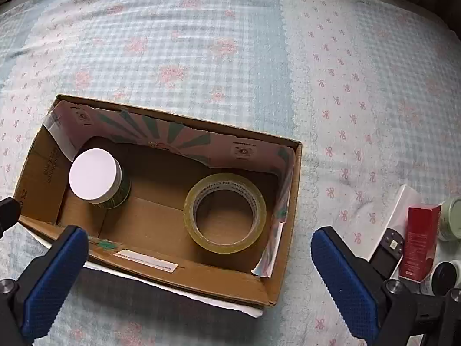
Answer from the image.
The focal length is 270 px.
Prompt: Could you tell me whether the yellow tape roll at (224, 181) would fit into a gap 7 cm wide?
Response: no

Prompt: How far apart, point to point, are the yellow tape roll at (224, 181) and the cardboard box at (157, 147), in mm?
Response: 112 mm

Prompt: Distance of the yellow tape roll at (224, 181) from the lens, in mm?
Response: 320 mm

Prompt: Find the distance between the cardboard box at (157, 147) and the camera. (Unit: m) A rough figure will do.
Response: 0.37 m

